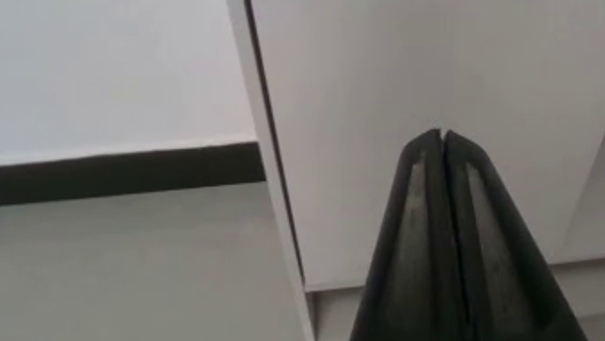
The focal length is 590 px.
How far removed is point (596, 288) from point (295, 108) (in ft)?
1.359

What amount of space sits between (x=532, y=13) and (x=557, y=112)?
7.7cm

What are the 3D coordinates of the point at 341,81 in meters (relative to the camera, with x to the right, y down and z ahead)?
(0.022, -0.048, 0.320)

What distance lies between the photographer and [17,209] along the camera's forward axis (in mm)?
720

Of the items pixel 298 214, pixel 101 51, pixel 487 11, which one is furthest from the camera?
pixel 101 51

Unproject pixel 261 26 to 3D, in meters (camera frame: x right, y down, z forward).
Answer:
(-0.019, -0.071, 0.294)

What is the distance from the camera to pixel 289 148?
1.164 feet

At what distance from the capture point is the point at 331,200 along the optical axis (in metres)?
0.391

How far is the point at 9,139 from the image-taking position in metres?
0.664

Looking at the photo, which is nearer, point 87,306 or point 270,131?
point 270,131

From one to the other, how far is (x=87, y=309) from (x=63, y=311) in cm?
2.3

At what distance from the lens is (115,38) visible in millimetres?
583

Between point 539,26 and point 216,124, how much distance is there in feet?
1.382

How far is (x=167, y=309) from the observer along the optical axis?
0.620 meters

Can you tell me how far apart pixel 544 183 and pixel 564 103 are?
7.5 cm

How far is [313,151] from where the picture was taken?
14.10 inches

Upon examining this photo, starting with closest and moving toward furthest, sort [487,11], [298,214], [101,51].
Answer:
1. [487,11]
2. [298,214]
3. [101,51]

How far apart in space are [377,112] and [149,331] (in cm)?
38.5

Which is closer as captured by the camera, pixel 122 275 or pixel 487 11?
pixel 487 11

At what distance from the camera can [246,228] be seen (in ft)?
2.182

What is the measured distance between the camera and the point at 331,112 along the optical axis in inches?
13.19

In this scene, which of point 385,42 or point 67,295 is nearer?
point 385,42

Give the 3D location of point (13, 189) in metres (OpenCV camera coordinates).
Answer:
(-0.315, 0.021, 0.703)
